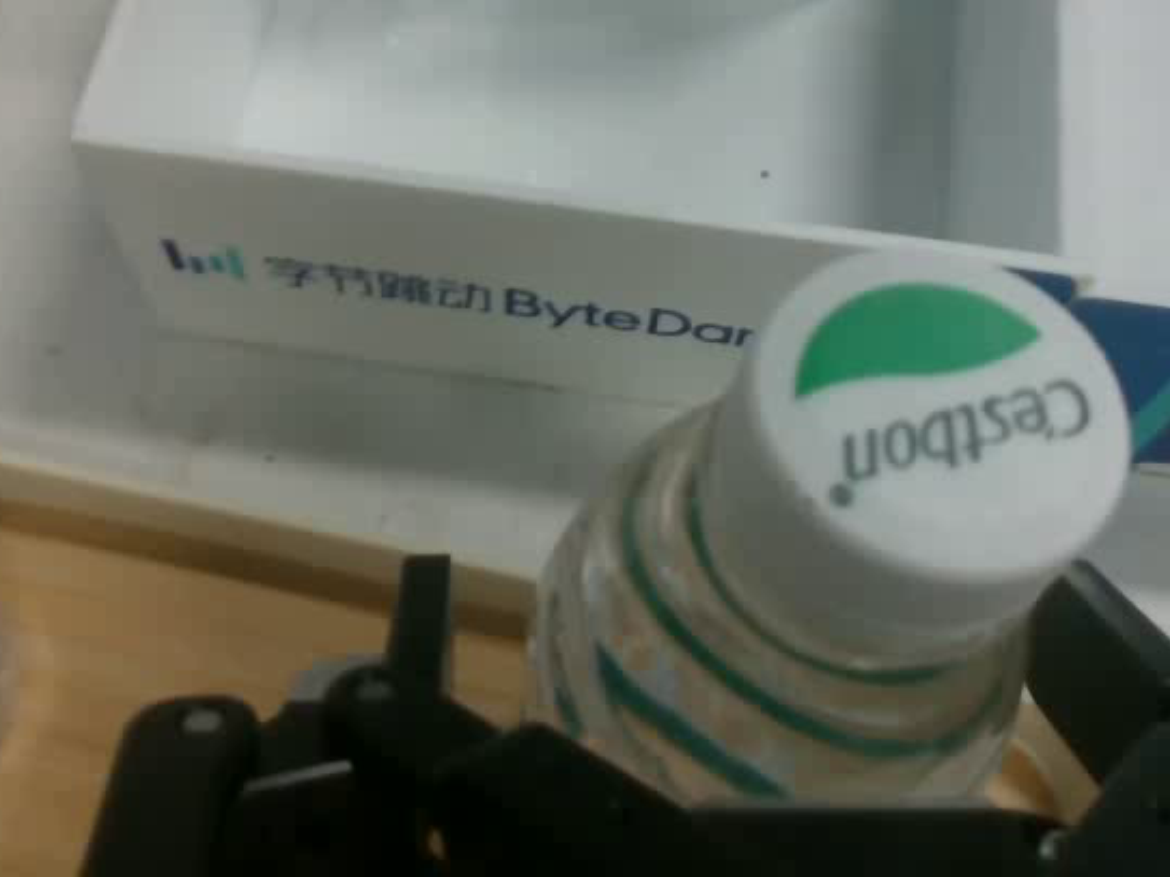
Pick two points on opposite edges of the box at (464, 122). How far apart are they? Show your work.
Actual span ≈ 20.0 cm
Opposite edges: (76, 122), (1087, 122)
Span in the image = 1087 - 76 = 1011 px
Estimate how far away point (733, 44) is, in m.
0.365
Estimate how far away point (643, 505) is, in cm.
14.7
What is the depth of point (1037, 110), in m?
0.274
